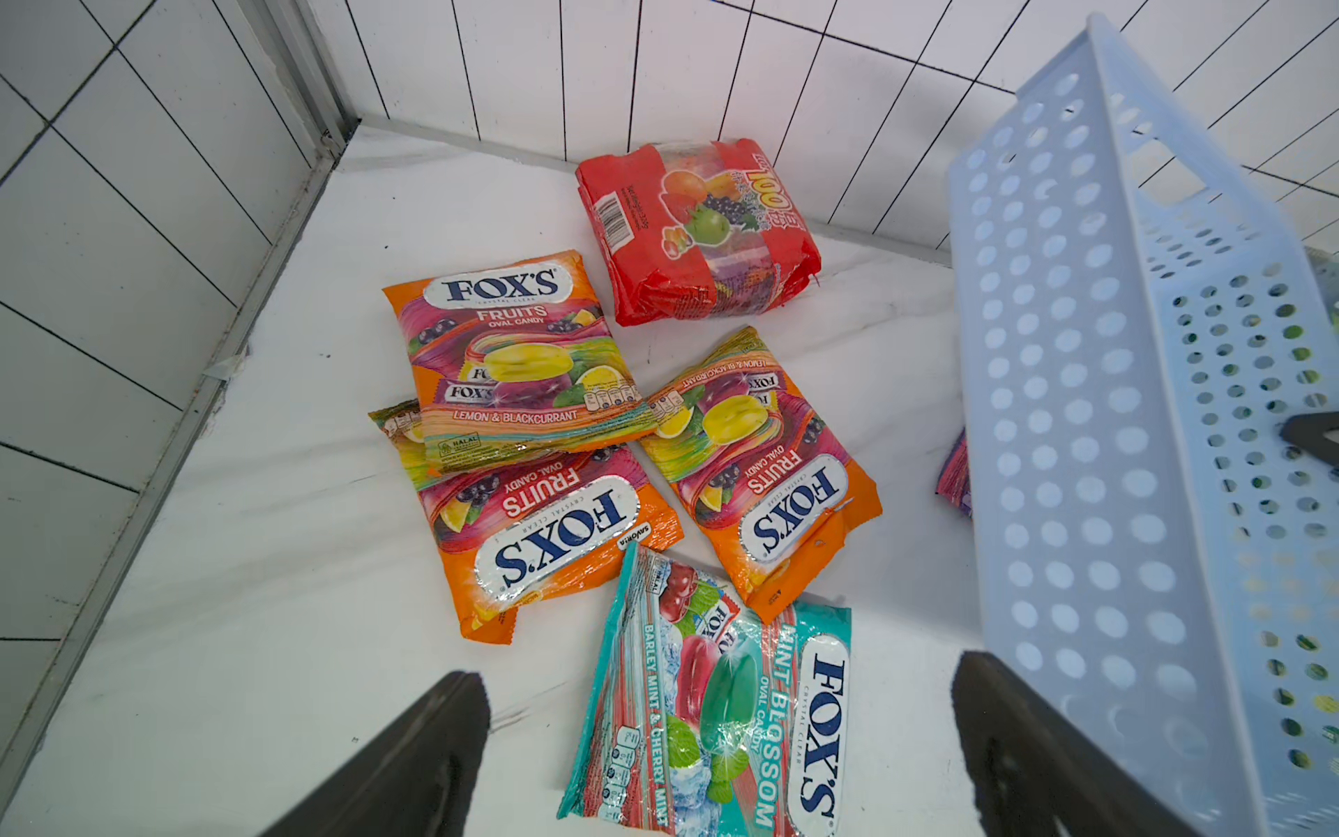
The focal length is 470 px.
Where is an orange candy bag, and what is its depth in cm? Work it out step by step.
Position in the image: (769, 483)
Edges: (680, 376), (826, 564)
Size in the image = sqrt((826 - 680)**2 + (564 - 376)**2) = 238 px
True size ~ 15.7 cm
Distance = focal length * true size / size in the image = 470 * 15.7 / 238 = 31.0 cm
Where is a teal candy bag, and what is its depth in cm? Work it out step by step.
Position in the image: (713, 736)
Edges: (595, 680), (844, 743)
Size in the image = sqrt((844 - 595)**2 + (743 - 680)**2) = 257 px
True size ~ 15.7 cm
Distance = focal length * true size / size in the image = 470 * 15.7 / 257 = 28.7 cm
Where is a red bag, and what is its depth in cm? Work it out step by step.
Position in the image: (708, 248)
Edges: (603, 253), (794, 206)
Size in the image = sqrt((794 - 603)**2 + (253 - 206)**2) = 197 px
True size ~ 15.2 cm
Distance = focal length * true size / size in the image = 470 * 15.2 / 197 = 36.3 cm
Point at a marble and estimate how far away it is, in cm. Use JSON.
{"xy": [276, 632], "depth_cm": 25.2}
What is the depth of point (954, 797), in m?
0.073
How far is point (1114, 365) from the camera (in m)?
0.167
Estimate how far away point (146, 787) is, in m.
0.221
